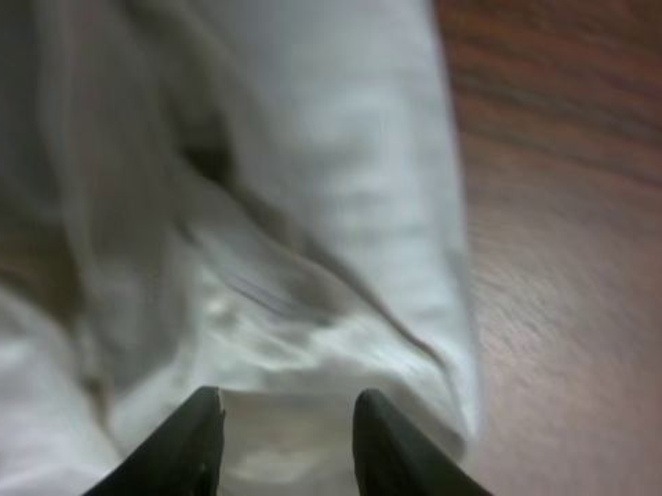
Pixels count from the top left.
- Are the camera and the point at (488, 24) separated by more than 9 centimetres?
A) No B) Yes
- B
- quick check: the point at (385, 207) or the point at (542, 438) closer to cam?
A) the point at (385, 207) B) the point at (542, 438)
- A
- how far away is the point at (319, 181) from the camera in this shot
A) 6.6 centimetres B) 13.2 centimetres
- B
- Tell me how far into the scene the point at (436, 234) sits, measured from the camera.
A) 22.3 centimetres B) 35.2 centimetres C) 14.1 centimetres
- C
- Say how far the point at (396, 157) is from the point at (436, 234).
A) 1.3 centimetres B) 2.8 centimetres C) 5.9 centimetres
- B
